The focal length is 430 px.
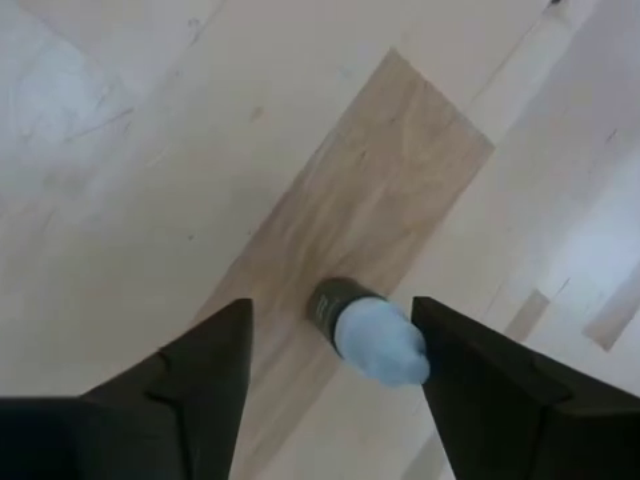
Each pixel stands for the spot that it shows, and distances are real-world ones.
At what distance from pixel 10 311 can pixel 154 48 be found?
7.9 centimetres

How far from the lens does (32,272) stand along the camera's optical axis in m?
0.11

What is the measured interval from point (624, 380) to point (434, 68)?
143mm

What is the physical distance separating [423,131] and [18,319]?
0.13 m

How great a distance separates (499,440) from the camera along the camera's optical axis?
6.9 centimetres

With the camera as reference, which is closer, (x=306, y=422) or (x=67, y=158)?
(x=67, y=158)

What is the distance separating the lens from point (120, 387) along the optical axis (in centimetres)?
6.1

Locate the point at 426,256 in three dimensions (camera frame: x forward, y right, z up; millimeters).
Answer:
(142, 34, -5)

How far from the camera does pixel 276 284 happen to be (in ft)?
0.42

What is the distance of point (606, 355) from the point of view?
170mm

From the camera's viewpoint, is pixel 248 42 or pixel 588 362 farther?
pixel 588 362

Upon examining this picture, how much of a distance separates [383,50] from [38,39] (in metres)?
0.09

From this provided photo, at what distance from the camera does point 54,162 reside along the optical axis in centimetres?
10.8

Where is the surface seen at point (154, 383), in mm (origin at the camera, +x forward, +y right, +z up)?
(63, -25, -21)

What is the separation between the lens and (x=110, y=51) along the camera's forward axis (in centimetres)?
10.9

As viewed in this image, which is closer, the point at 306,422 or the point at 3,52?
the point at 3,52

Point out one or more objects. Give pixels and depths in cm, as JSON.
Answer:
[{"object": "small dark bottle", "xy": [367, 338], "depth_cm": 9.9}]

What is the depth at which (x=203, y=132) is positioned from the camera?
0.12m
